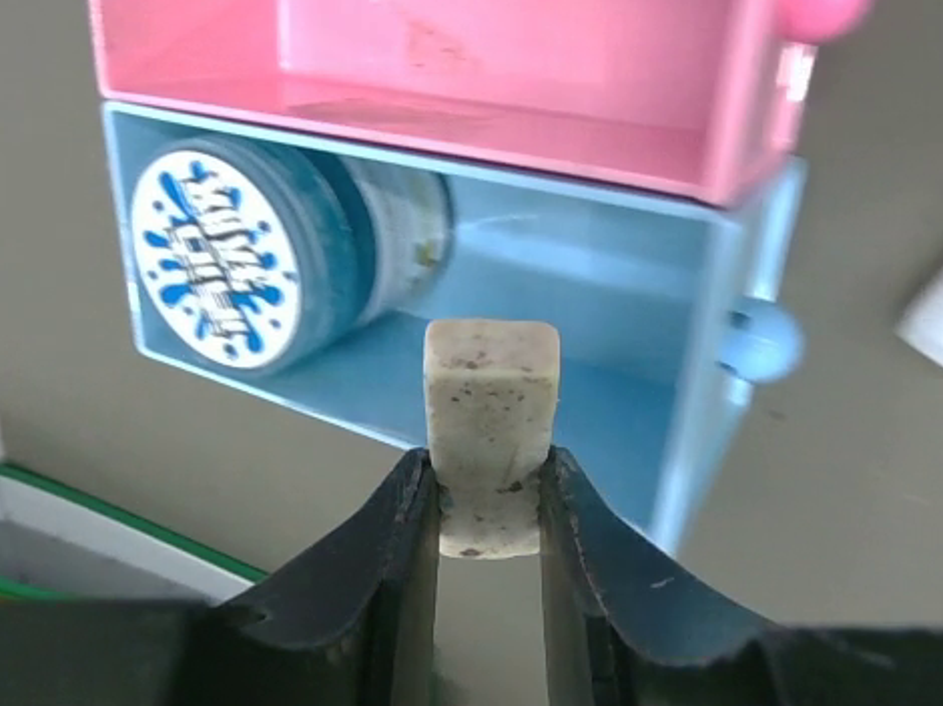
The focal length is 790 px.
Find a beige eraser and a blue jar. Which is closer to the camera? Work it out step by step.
Beige eraser: at (490, 412), depth: about 11.9 cm
Blue jar: at (223, 247), depth: about 19.4 cm
Depths: 11.9 < 19.4
Closer to the camera: beige eraser
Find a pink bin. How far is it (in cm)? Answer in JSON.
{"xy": [434, 7], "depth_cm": 21.8}
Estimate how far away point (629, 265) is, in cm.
21.9
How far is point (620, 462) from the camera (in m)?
0.187
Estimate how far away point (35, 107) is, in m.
0.330
